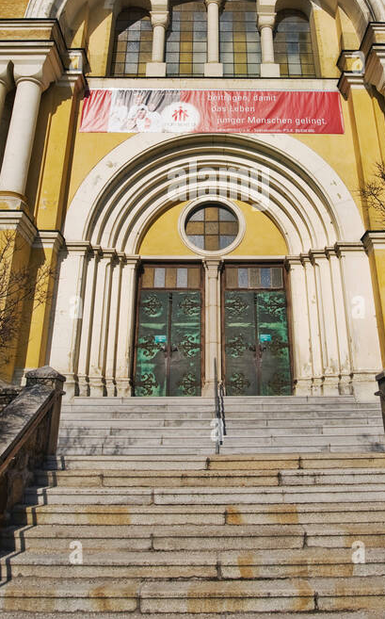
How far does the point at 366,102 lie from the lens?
12555mm

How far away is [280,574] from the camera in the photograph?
18.7 ft

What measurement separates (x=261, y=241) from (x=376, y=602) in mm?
8685

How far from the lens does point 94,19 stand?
47.5 feet

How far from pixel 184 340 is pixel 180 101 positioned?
535 centimetres

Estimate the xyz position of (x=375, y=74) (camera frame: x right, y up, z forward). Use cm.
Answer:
(393, 504, 1219)

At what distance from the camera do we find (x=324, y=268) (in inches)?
481

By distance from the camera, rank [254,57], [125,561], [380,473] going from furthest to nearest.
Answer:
[254,57] > [380,473] > [125,561]

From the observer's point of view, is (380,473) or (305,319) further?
(305,319)

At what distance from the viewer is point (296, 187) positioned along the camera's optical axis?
42.0 ft

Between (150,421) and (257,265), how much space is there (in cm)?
505

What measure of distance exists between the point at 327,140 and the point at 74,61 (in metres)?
5.93

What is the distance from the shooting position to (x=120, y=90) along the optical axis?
43.3ft

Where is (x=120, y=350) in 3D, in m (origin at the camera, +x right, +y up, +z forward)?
(-1.42, -0.78, 12.33)

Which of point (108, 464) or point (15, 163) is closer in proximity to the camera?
point (108, 464)

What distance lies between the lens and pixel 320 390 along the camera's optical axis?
38.7 feet

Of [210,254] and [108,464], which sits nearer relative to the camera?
[108,464]

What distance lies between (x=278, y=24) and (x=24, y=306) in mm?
9984

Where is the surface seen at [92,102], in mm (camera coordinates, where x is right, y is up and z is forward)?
(-2247, 4677, 13100)

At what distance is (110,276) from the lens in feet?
40.8

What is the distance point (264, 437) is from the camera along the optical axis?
8.65m

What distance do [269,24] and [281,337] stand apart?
7.98 meters

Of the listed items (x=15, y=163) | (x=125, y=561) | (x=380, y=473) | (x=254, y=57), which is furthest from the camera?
(x=254, y=57)
